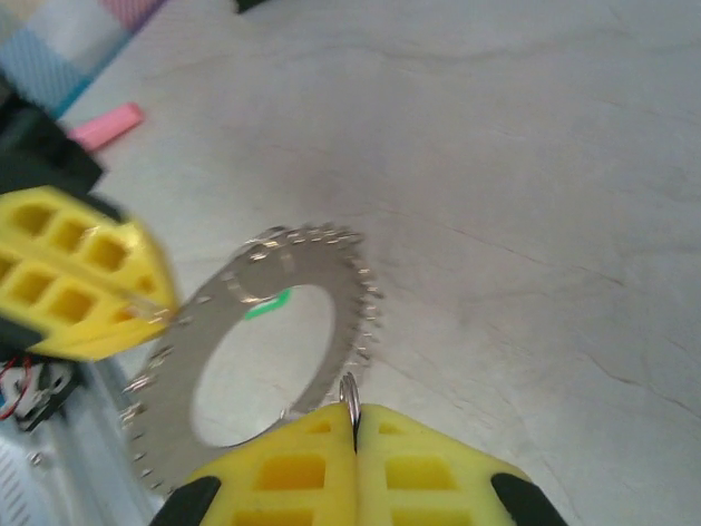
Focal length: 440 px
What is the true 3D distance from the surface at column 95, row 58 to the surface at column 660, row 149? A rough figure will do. Roughly 27 in in a straight line.
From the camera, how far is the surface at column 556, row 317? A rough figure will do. Estimated at 10 in.
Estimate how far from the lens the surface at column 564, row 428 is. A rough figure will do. Its depth is about 9 in.
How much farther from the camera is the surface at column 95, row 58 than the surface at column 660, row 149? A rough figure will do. Something like 13 in.
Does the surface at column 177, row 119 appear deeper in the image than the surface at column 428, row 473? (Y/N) Y.
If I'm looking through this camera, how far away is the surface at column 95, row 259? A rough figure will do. 6 in or so.
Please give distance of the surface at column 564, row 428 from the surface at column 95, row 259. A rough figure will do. It comes to 9 in.
